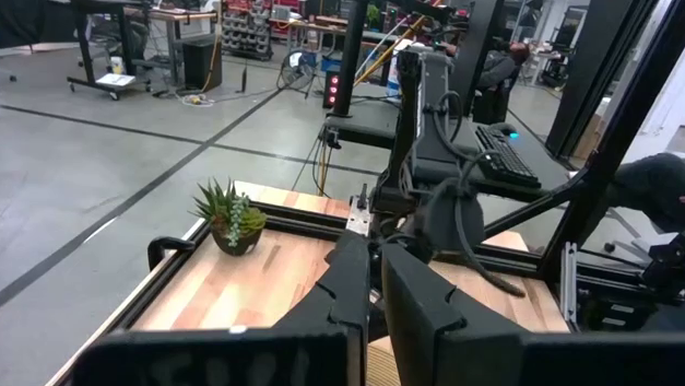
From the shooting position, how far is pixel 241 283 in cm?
63.6

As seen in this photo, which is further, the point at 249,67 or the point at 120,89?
the point at 249,67

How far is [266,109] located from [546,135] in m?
3.138

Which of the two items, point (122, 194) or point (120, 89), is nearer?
point (122, 194)

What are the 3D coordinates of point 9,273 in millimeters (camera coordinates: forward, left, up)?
(1657, 1557, -378)

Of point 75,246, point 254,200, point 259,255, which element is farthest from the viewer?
point 75,246

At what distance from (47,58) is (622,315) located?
6444mm

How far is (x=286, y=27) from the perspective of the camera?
561.6cm

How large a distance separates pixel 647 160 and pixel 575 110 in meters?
2.132

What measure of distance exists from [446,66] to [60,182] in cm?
274.6

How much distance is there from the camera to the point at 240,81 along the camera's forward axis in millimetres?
5035

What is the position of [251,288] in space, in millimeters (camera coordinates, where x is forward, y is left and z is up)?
(631, 161, -170)

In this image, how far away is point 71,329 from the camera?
144.2 cm

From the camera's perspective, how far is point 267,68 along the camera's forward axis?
5638mm

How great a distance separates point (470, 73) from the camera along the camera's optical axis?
36.83 inches

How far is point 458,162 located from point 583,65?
4.065 meters

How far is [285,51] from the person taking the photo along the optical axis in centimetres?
590.4

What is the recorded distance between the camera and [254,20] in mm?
5362

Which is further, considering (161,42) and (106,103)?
(161,42)

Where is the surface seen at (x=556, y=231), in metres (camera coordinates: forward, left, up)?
(0.710, -0.436, -0.078)

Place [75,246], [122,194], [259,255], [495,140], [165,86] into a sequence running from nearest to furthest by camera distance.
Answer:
1. [259,255]
2. [495,140]
3. [75,246]
4. [122,194]
5. [165,86]

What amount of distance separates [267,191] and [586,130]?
394.0cm

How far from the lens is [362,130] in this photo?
3.398 ft
